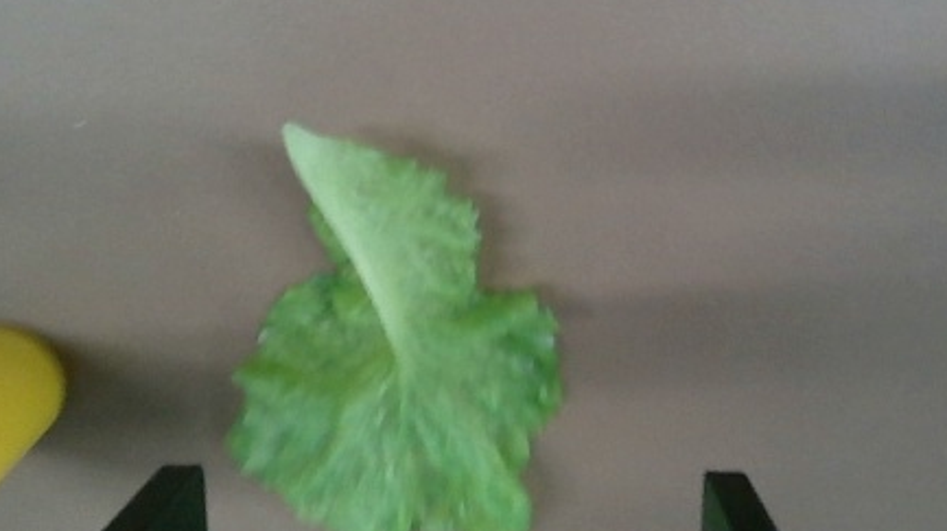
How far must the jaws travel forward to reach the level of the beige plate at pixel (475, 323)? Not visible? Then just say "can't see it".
can't see it
Where in the image can you see a lettuce leaf? Not visible? Then just say "can't see it".
(392, 368)
